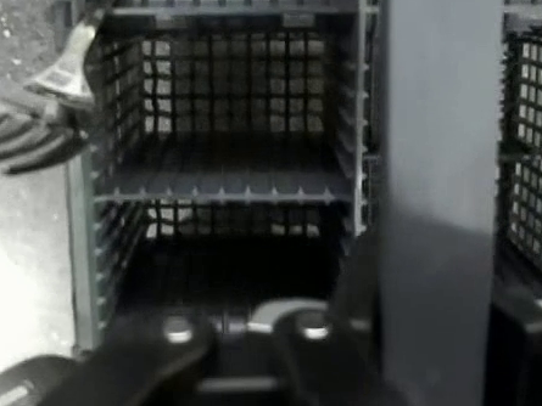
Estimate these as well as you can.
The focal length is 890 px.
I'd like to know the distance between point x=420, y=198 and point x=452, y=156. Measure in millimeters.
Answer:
Approx. 8 mm.
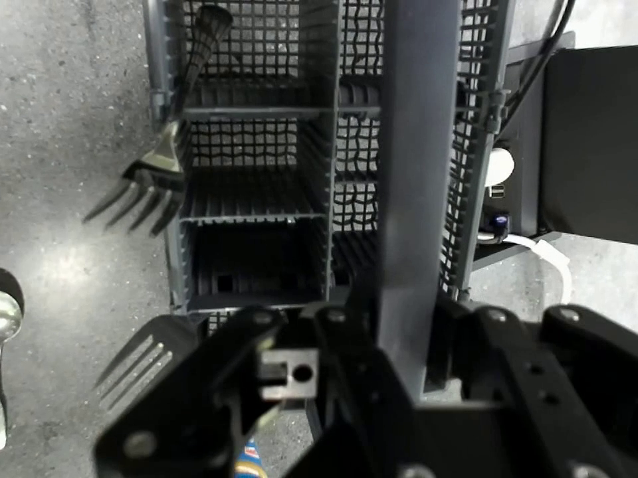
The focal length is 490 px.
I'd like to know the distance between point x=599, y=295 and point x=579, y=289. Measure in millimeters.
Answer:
Approx. 42 mm.
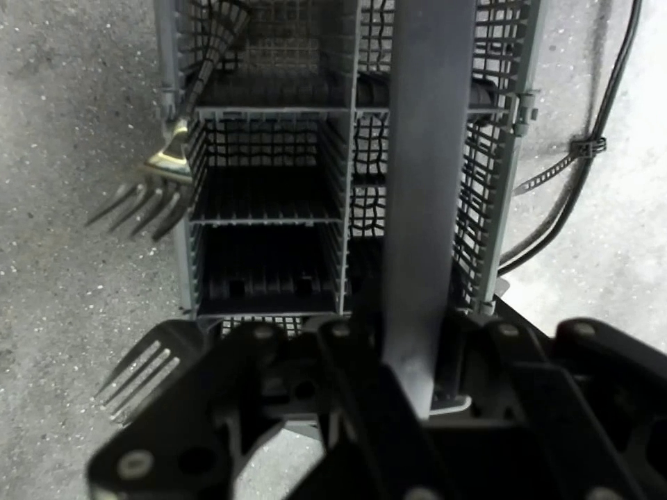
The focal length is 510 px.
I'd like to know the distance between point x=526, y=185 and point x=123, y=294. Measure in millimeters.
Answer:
Approx. 333 mm.
